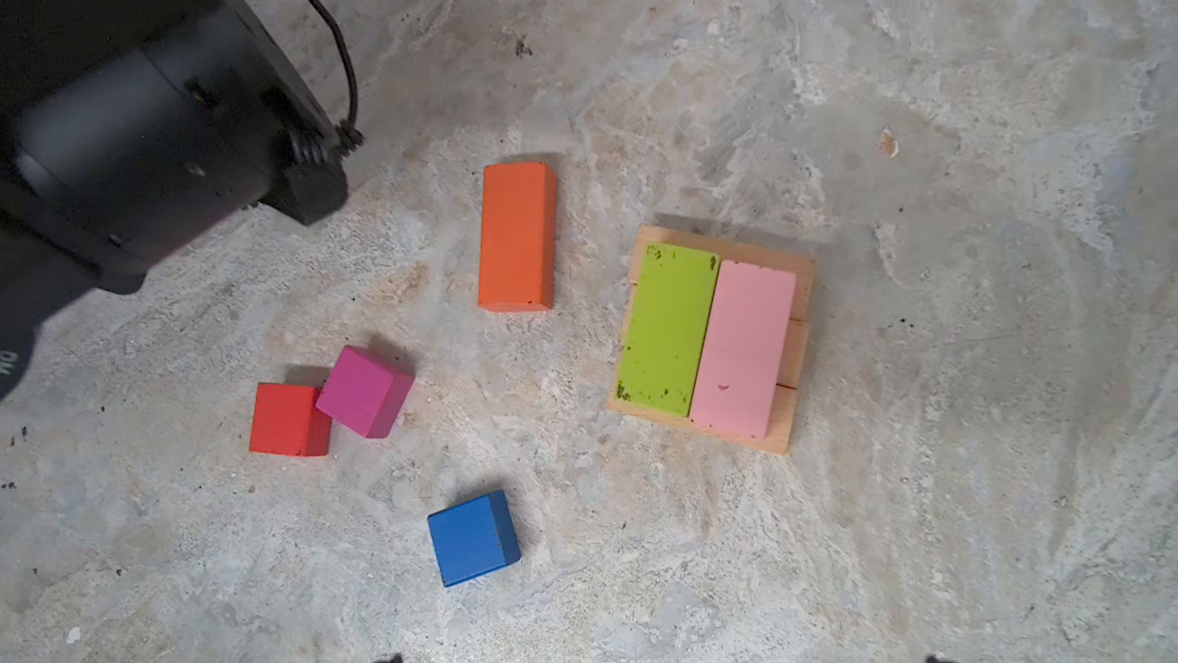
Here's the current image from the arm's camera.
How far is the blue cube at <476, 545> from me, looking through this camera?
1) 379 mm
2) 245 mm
2) 245 mm
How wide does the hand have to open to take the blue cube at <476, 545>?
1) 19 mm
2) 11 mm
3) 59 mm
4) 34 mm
4) 34 mm
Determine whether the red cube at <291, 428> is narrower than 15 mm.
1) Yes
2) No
2) No
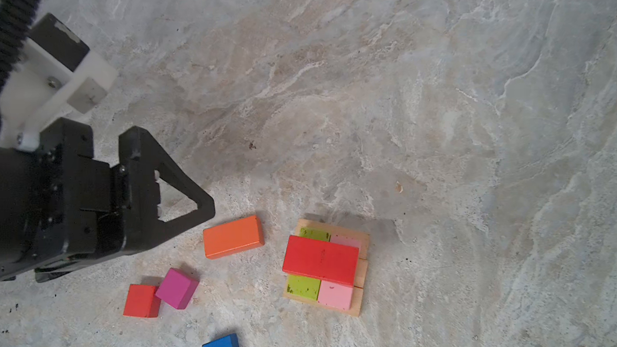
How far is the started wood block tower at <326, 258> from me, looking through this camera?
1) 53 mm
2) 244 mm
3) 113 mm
2) 244 mm
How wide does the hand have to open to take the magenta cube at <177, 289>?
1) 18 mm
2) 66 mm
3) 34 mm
3) 34 mm
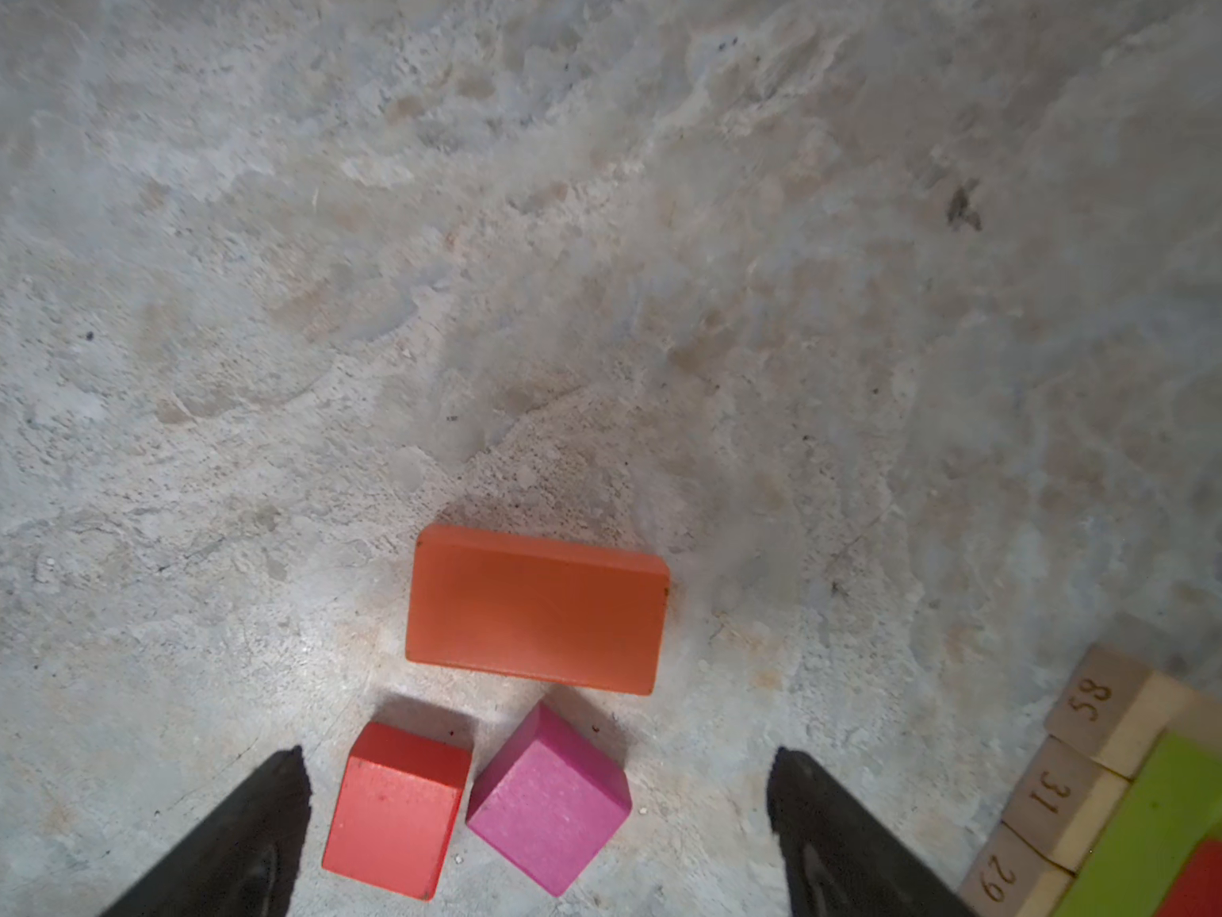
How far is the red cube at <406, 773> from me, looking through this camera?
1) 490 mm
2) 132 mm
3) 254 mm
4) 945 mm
2) 132 mm
